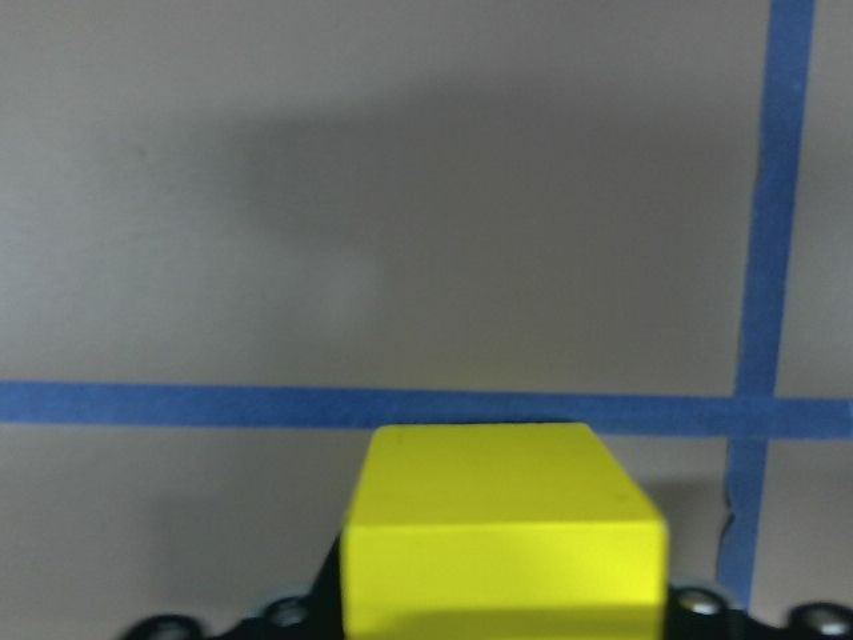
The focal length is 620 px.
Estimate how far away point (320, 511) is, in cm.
16.1
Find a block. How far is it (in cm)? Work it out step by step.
Pixel: (503, 540)
Edge pixels: (343, 531), (668, 531)
Apparent size = 668 - 343 = 325 px
Actual size ≈ 5.6 cm
Distance = focal length * actual size / apparent size = 620 * 5.6 / 325 = 10.7 cm
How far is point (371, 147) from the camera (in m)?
0.15
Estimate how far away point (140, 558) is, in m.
0.16
